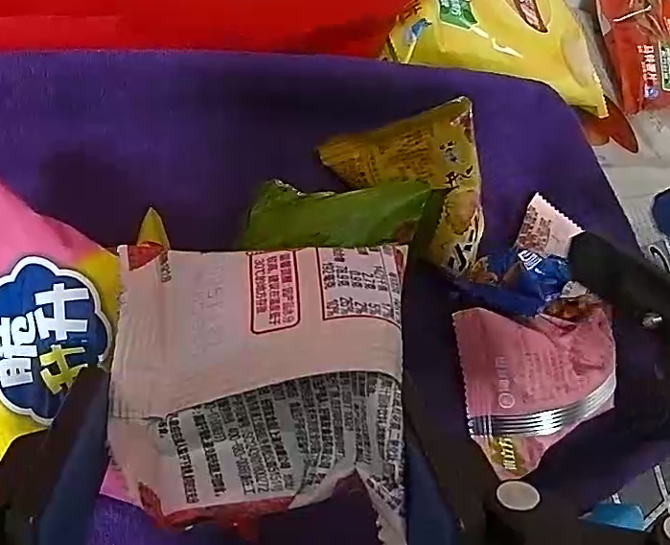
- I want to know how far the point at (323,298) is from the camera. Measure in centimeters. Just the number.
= 10.8
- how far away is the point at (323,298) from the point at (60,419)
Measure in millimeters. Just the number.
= 51
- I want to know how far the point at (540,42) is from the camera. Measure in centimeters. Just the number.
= 32.1
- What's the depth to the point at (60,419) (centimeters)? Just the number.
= 8.8
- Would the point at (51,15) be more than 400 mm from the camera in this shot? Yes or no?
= No.
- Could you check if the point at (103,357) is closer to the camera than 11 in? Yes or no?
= Yes.
